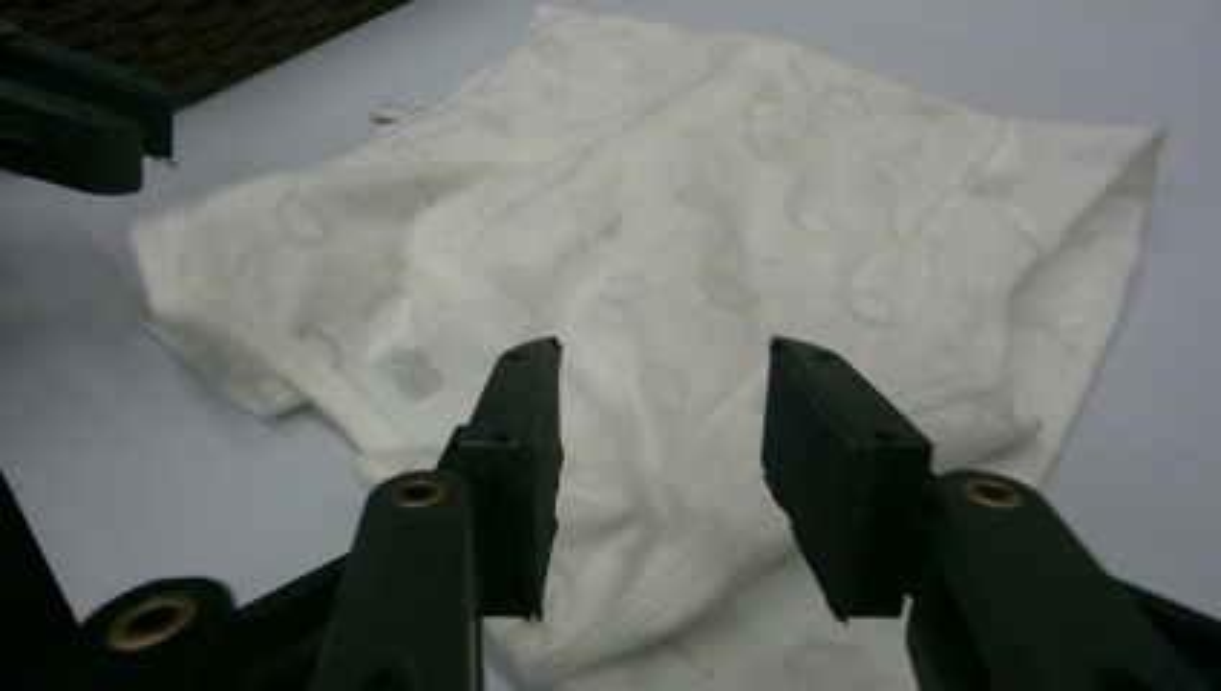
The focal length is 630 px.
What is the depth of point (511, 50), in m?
0.338
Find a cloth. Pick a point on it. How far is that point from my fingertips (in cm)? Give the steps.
Where the fingertips would meet: at (658, 381), depth: about 11.2 cm
Cloth: at (750, 217), depth: about 21.8 cm
Forward = object depth - fingertip depth = 21.8 - 11.2 = 10.6 cm
Right of the fingertips: about 4.1 cm
Down from the fingertips: about -5.1 cm
Distance = sqrt(forward^2 + right^2 + down^2) = sqrt(10.6^2 + 4.1^2 + (-5.1)^2) = 12.5 cm
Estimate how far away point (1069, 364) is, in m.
0.167
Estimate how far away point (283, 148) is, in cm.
29.4
